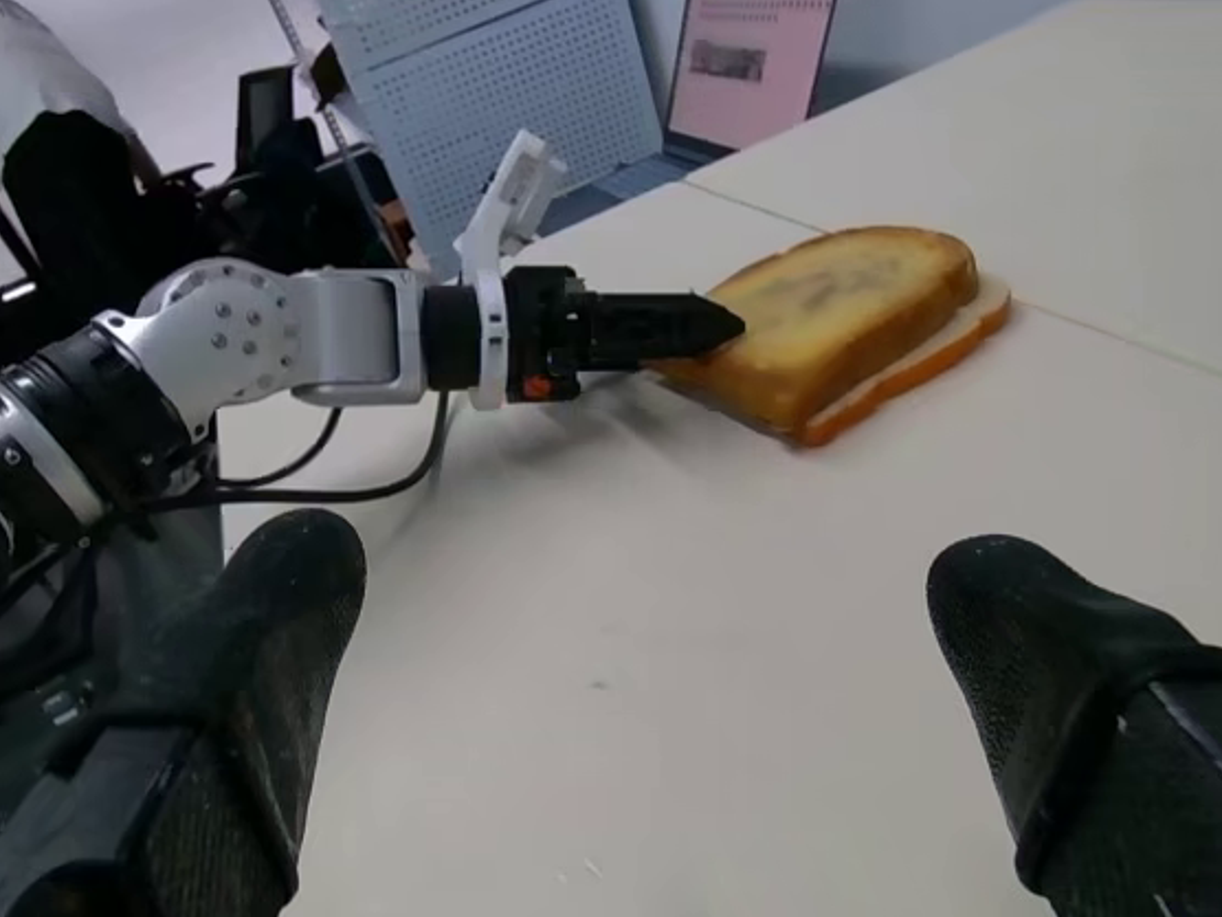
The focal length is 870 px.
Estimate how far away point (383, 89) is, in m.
1.362
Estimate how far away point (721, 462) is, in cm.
36.9
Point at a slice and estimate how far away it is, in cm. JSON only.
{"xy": [838, 311], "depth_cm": 38.5}
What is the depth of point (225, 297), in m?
0.343
